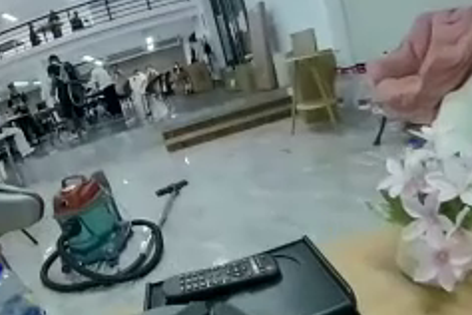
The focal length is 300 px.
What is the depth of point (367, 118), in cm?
248.0
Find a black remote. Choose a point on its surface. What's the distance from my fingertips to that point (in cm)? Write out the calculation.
Where the fingertips would meet: at (189, 297), depth ≈ 10.7 cm
Black remote: at (208, 284), depth ≈ 36.8 cm
Forward = object depth - fingertip depth = 36.8 - 10.7 = 26.1 cm
Right of the fingertips ≈ 0.7 cm
Down from the fingertips ≈ 11.1 cm
Distance = √(forward² + right² + down²) = √(26.1² + 0.7² + 11.1²) = 28.4 cm
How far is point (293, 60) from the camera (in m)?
2.42
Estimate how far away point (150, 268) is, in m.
1.36
